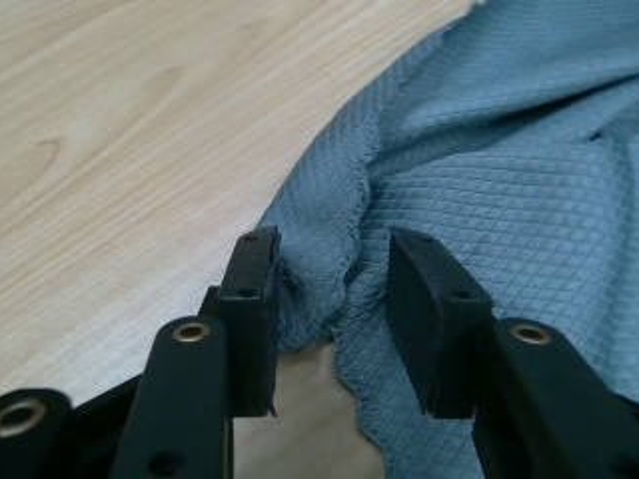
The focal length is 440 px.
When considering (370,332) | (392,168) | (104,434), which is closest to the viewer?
(104,434)

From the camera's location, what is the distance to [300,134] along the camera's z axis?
0.140m

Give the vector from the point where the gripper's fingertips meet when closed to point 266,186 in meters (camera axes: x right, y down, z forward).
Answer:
(-0.019, -0.024, 0.018)

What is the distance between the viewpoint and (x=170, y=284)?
11.9 centimetres

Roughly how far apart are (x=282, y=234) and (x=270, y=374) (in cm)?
3.5

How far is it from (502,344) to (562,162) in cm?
5.9

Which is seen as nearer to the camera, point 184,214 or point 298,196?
point 298,196

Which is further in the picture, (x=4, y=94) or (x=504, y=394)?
(x=4, y=94)

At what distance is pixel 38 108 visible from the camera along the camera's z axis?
152 millimetres

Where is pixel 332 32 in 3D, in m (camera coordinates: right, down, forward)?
(0.004, -0.076, 0.160)

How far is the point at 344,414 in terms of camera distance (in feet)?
0.332

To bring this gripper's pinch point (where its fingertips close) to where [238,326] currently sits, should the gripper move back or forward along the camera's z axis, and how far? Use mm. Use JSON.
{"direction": "back", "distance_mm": 42}

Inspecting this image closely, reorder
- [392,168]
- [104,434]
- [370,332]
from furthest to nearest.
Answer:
1. [392,168]
2. [370,332]
3. [104,434]

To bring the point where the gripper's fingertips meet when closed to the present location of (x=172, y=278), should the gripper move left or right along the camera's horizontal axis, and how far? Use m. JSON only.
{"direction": "left", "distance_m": 0.044}

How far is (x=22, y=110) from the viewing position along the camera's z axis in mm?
152

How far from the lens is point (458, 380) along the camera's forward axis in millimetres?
75

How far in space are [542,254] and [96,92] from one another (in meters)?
0.153

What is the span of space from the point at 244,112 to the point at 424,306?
0.098 metres

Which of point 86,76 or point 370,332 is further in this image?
point 86,76

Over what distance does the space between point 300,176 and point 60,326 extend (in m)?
0.078

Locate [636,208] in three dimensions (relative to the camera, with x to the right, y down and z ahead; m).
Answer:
(0.073, -0.007, 0.105)

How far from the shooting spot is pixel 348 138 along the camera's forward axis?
107 mm

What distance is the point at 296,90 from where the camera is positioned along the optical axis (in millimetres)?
148

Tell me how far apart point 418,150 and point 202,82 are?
0.272ft

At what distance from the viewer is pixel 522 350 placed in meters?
0.065

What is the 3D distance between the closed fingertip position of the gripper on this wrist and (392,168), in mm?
31

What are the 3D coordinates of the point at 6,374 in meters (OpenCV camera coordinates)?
(-0.084, 0.036, 0.110)
